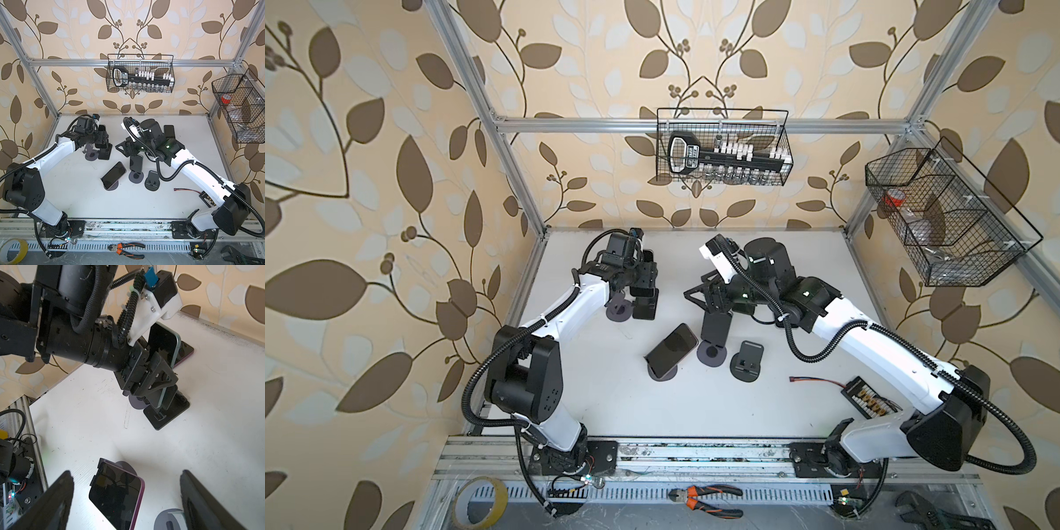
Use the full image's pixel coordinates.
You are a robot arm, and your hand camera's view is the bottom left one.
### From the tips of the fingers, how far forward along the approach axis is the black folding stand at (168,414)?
27.6 centimeters.

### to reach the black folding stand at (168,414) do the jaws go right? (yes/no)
Yes.

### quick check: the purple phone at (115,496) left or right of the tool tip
Left.

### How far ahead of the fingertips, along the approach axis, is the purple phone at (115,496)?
8.8 centimeters.

